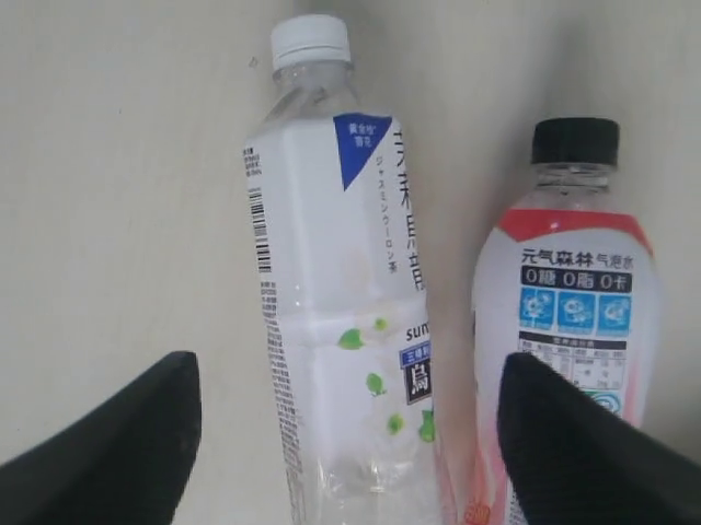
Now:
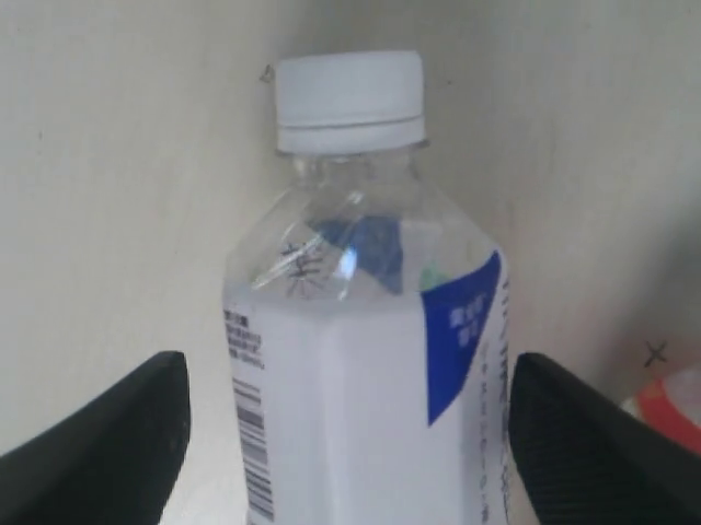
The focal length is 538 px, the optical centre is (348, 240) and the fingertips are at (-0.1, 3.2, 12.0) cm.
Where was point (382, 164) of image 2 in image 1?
[325, 71]
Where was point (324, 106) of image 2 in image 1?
[293, 39]
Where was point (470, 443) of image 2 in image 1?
[371, 208]
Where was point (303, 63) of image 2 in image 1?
[281, 25]
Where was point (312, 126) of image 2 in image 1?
[289, 51]
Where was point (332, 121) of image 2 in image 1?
[298, 47]
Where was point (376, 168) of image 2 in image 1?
[321, 73]
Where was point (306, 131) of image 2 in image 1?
[286, 55]
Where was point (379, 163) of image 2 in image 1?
[323, 70]
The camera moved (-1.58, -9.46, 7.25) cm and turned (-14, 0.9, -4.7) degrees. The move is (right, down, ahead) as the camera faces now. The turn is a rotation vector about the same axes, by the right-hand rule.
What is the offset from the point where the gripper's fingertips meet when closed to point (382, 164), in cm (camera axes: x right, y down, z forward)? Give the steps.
In image 1: (325, 71)
Lens distortion: small
Corrected for the turn = (325, 71) rotated by (14, -0.9, 4.7) degrees = (335, -91)
Parallax in y = -91 - 164 = -255 px
Pixels from centre = -91 - 240 = -331 px
Depth = (focal length * move down - pixels from centre * move ahead) / parallax = (538 * (-9.46) - (-331) * 7.25) / (-255) = (-5089.48 - (-2399.75)) / (-255) = -2689.73 / (-255) = 10.5 cm
Right of the camera = (x - centre x) * depth / focal length = (382 - 348) * 10.5 / 538 = 0.7 cm
Down from the camera = (y - centre y) * depth / focal length = (164 - 240) * 10.5 / 538 = -1.5 cm
Offset = (right, down, depth) - fingertips = (0.7, -1.5, 10.5) - (-0.1, 3.2, 12.0) = (0.8, -4.7, -1.5) cm
Between the fingers? no
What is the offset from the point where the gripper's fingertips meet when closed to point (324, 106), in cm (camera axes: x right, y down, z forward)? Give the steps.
In image 1: (293, 39)
Lens distortion: small
Corrected for the turn = (293, 39) rotated by (14, -0.9, 4.7) degrees = (301, -135)
Parallax in y = -135 - 106 = -241 px
Pixels from centre = -135 - 240 = -375 px
Depth = (focal length * move down - pixels from centre * move ahead) / parallax = (538 * (-9.46) - (-375) * 7.25) / (-241) = (-5089.48 - (-2718.75)) / (-241) = -2370.73 / (-241) = 9.8 cm
Right of the camera = (x - centre x) * depth / focal length = (324 - 348) * 9.8 / 538 = -0.4 cm
Down from the camera = (y - centre y) * depth / focal length = (106 - 240) * 9.8 / 538 = -2.4 cm
Offset = (right, down, depth) - fingertips = (-0.4, -2.4, 9.8) - (-0.1, 3.2, 12.0) = (-0.3, -5.6, -2.2) cm
Between the fingers? no
